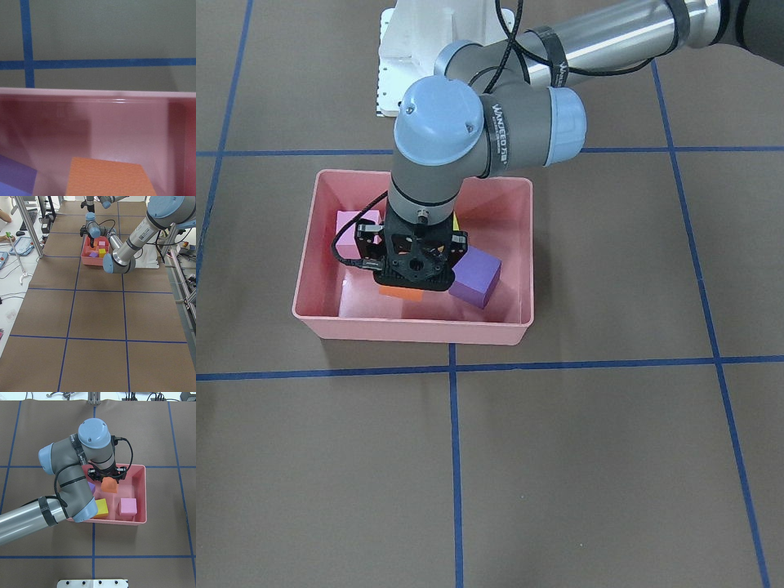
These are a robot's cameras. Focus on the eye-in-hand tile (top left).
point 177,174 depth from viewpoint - 0.27 meters
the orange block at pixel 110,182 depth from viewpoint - 0.13 meters
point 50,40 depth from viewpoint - 0.24 meters
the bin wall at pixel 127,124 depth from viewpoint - 0.26 meters
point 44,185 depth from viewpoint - 0.24 meters
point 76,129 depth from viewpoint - 0.24 meters
